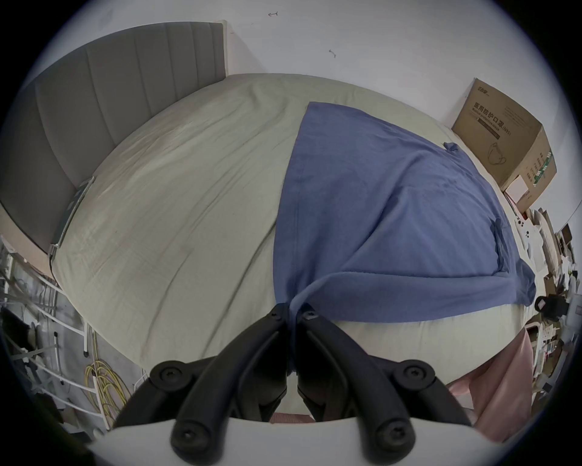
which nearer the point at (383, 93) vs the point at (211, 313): The point at (211, 313).
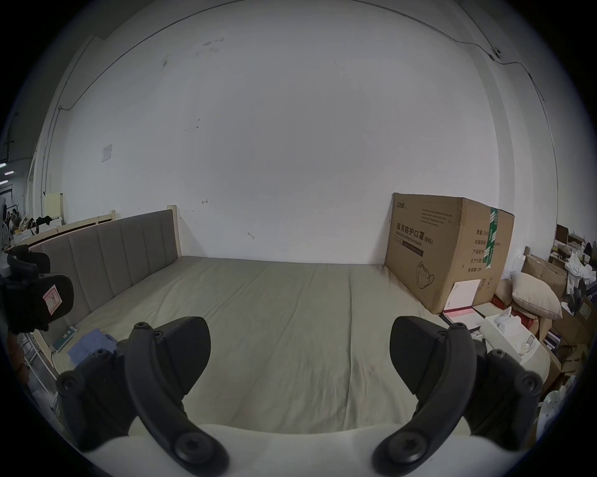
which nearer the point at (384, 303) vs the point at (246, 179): The point at (384, 303).
